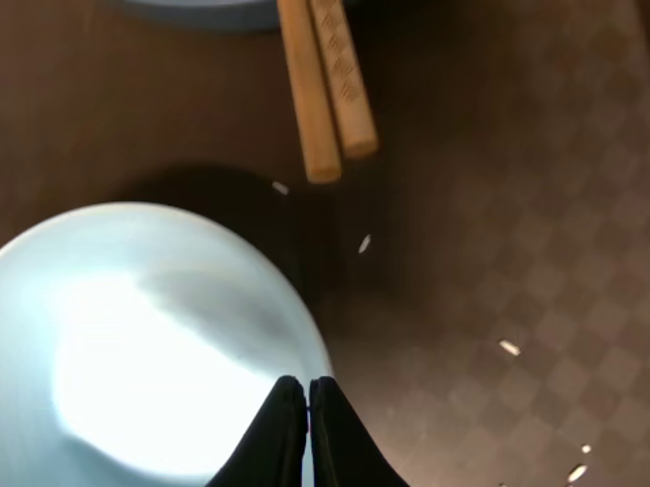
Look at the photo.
What's the distance to the spot at pixel [148, 99] from the camera position?
A) 17.1 cm
B) 31.0 cm
A
I'd like the distance from the camera to the spot at pixel [610, 42].
A) 10.6 cm
B) 25.8 cm
C) 16.6 cm
C
So how far away from us is the spot at pixel [320, 392] in this picture?
A) 8.3 cm
B) 2.9 cm
C) 4.1 cm
D) 5.9 cm
A
Depth estimate for the spot at pixel [536, 449], please.
A) 15.6 cm
B) 29.1 cm
A
For this image, determine the depth of the spot at pixel [532, 54].
A) 16.6 cm
B) 30.0 cm
A
Let me know the depth of the spot at pixel [516, 249].
A) 16.1 cm
B) 32.8 cm
C) 66.5 cm
D) 135.2 cm
A
Distance of the spot at pixel [592, 39] from the lens?
A) 16.6 cm
B) 51.8 cm
C) 29.3 cm
D) 91.4 cm
A
